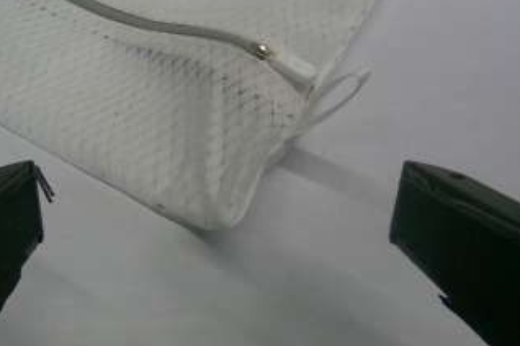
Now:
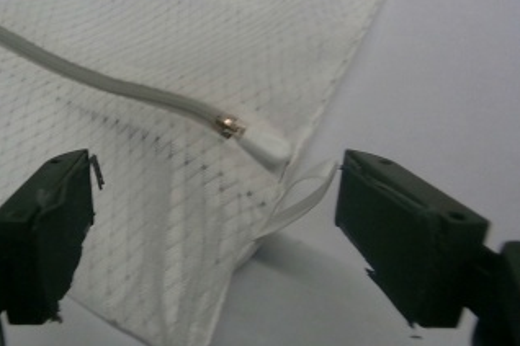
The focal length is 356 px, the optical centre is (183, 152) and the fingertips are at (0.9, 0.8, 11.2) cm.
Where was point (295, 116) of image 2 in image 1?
[319, 51]
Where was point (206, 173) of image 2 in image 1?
[242, 85]
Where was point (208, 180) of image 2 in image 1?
[244, 90]
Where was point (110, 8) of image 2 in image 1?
out of view
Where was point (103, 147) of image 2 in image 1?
[148, 73]
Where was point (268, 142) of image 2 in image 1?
[297, 64]
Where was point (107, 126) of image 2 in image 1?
[151, 56]
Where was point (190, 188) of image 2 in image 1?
[228, 96]
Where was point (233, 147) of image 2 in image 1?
[266, 67]
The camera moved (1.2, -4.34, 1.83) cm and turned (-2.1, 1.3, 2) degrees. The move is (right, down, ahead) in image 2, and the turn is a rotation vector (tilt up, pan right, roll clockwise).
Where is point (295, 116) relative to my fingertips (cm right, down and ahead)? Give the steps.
Same point in image 1: (319, 51)
Lens distortion: small
Without the rotation = (319, 51) rotated by (2.1, -1.3, -2) degrees = (307, 33)
Disparity in y = 33 − 116 = -83 px
Pixels from centre = 33 − 152 = -119 px
Depth = (focal length × move down − pixels from centre × move ahead) / disparity = (356 × (-4.34) − (-119) × 1.83) / (-83) = (-1545.04 − (-217.77)) / (-83) = -1327.27 / (-83) = 16.0 cm
Right of the camera = (x − centre x) × depth / focal length = (295 − 183) × 16.0 / 356 = 5.0 cm
Down from the camera = (y − centre y) × depth / focal length = (116 − 152) × 16.0 / 356 = -1.6 cm
Offset = (right, down, depth) − fingertips = (5.0, -1.6, 16.0) − (0.9, 0.8, 11.2) = (4.1, -2.4, 4.8) cm
Between the fingers? no
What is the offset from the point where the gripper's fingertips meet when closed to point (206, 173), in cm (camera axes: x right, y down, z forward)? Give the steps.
Same point in image 1: (242, 85)
Lens distortion: small
Without the rotation = (242, 85) rotated by (2.1, -1.3, -2) degrees = (232, 70)
Disparity in y = 70 − 173 = -103 px
Pixels from centre = 70 − 152 = -82 px
Depth = (focal length × move down − pixels from centre × move ahead) / disparity = (356 × (-4.34) − (-82) × 1.83) / (-103) = (-1545.04 − (-150.06)) / (-103) = -1394.98 / (-103) = 13.5 cm
Right of the camera = (x − centre x) × depth / focal length = (206 − 183) × 13.5 / 356 = 0.9 cm
Down from the camera = (y − centre y) × depth / focal length = (173 − 152) × 13.5 / 356 = 0.8 cm
Offset = (right, down, depth) − fingertips = (0.9, 0.8, 13.5) − (0.9, 0.8, 11.2) = (0.0, 0.0, 2.3) cm
Between the fingers? no
